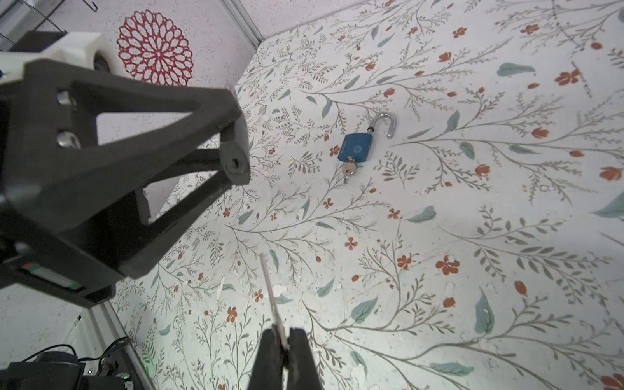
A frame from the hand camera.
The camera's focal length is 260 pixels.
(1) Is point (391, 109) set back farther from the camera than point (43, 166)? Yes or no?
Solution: yes
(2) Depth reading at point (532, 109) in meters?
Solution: 0.273 meters
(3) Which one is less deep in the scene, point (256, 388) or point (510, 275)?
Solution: point (256, 388)
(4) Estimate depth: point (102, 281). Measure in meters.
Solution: 0.109 meters
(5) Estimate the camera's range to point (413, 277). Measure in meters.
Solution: 0.251 meters
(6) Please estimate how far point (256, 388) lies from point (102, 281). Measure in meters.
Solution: 0.092 meters
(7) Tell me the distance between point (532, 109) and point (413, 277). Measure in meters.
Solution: 0.190 meters
